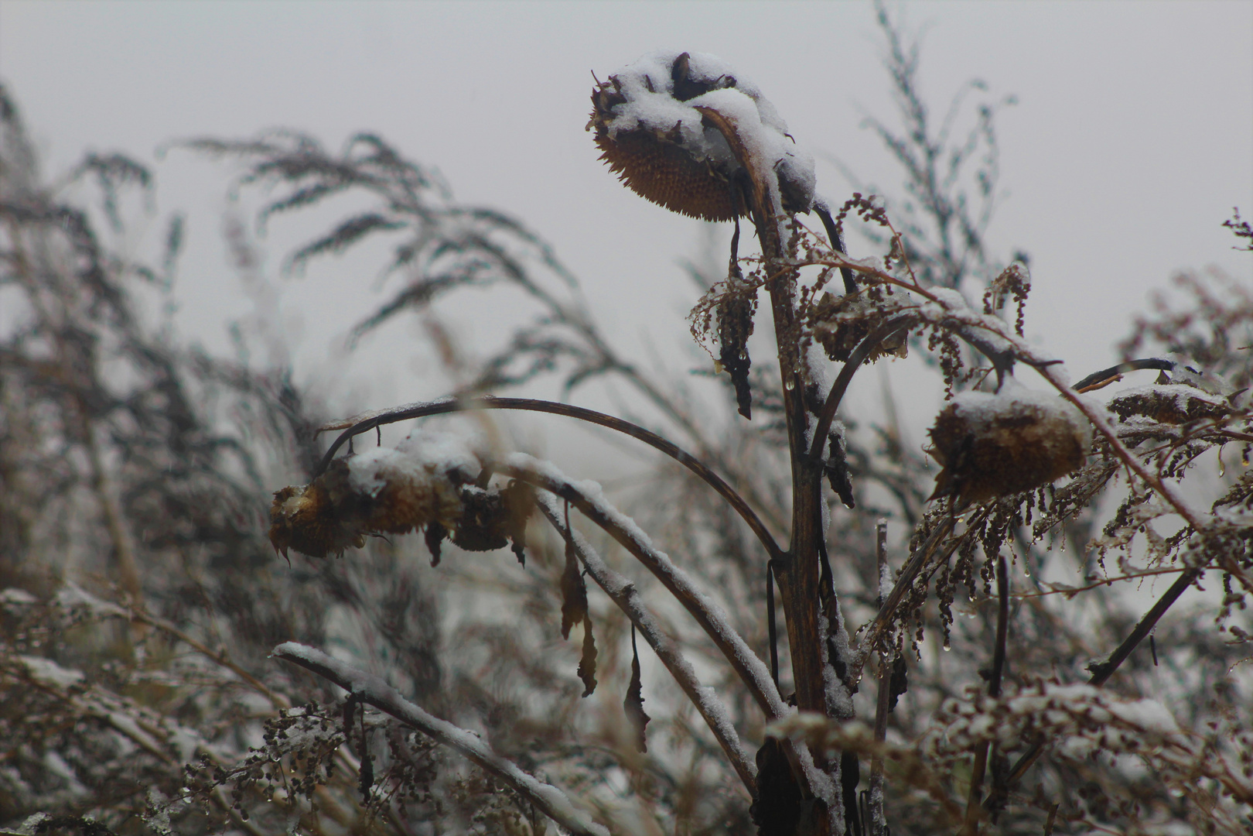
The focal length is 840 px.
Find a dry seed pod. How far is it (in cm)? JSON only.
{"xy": [688, 141], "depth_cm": 48.9}
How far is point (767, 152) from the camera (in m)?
0.479
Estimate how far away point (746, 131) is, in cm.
47.6
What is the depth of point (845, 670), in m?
0.478
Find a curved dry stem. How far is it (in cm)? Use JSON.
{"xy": [558, 410], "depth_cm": 50.0}
